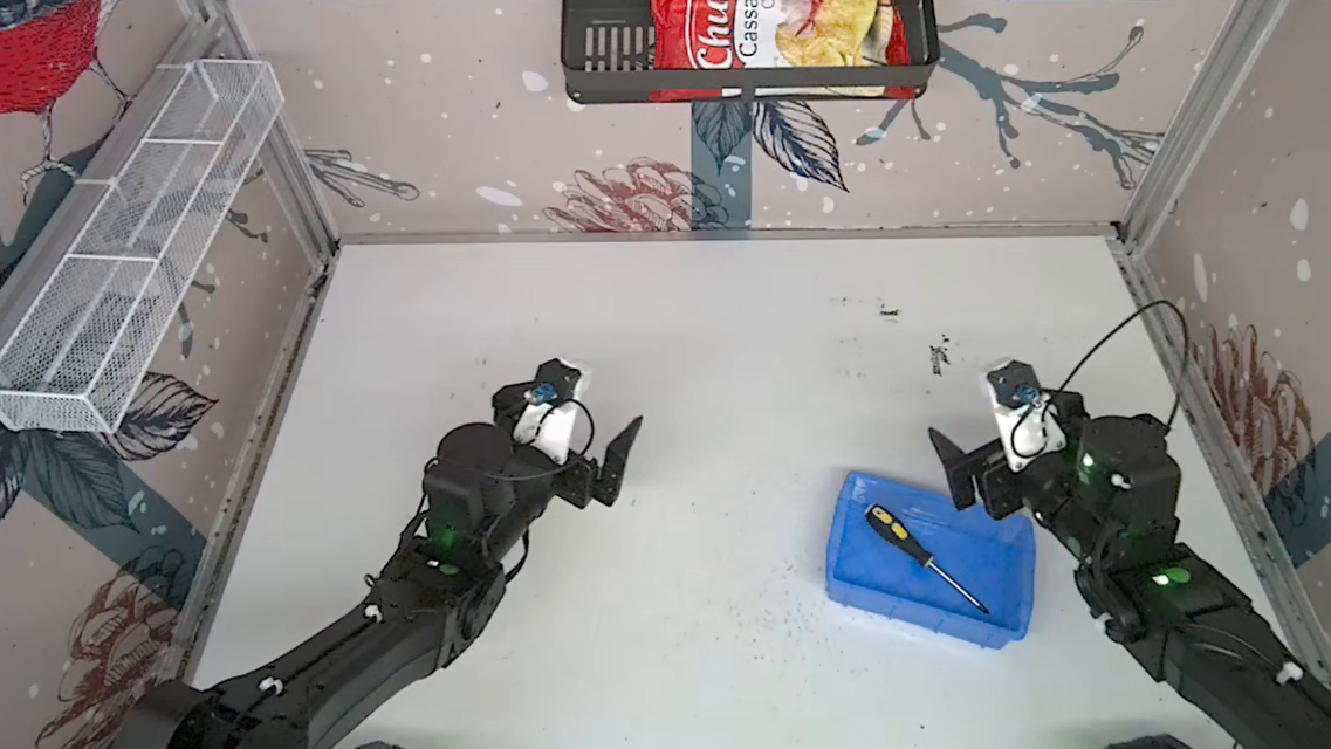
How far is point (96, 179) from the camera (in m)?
0.782
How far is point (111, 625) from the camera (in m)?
0.829
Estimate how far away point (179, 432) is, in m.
0.950
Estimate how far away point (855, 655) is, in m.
0.860
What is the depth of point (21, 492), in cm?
72.6
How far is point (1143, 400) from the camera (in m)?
1.056
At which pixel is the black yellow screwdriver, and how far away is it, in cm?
(892, 526), 91.9 cm
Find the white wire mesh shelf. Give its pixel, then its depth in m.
(117, 287), 0.763 m
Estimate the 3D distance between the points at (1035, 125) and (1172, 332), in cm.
34.9
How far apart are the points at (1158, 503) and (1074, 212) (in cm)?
73.0
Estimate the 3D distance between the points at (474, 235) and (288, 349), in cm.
30.1
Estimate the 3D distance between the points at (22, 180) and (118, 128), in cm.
12.2
